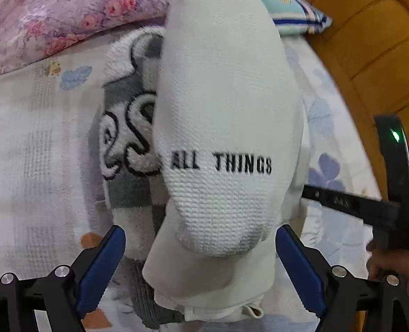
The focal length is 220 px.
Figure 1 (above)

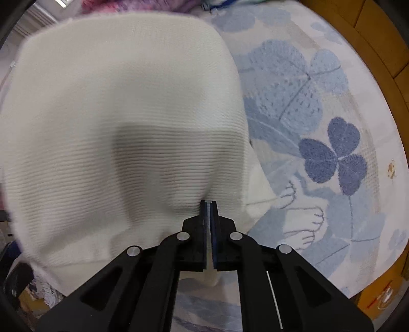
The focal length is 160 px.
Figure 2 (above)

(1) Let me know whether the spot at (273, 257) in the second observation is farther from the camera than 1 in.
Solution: Yep.
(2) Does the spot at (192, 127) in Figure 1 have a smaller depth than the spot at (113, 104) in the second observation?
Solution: Nope.
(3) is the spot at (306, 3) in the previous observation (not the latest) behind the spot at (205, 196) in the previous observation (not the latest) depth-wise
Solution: Yep.
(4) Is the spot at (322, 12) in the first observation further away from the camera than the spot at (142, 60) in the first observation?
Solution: Yep.
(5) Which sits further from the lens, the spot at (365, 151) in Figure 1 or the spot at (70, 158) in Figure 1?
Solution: The spot at (365, 151) in Figure 1.
